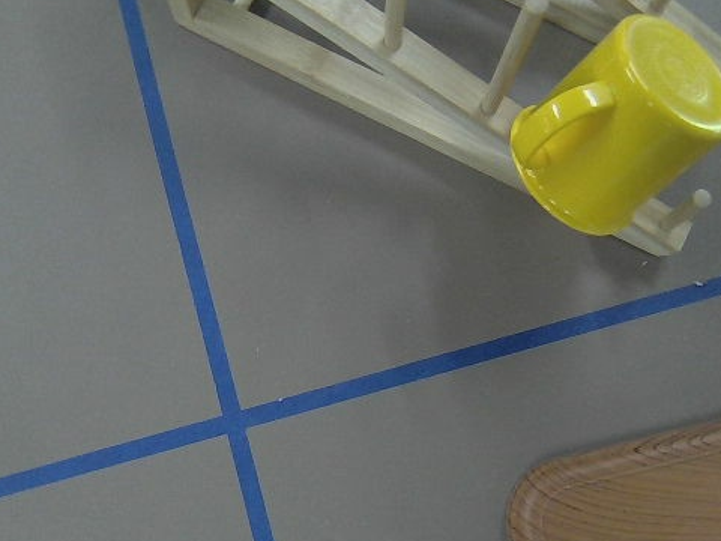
- Could the gripper sweep through the whole left half of the photo and hit the yellow cup?
- No
- Pulling the yellow cup toward the side edge of the photo it's closest to: left or right?
- Right
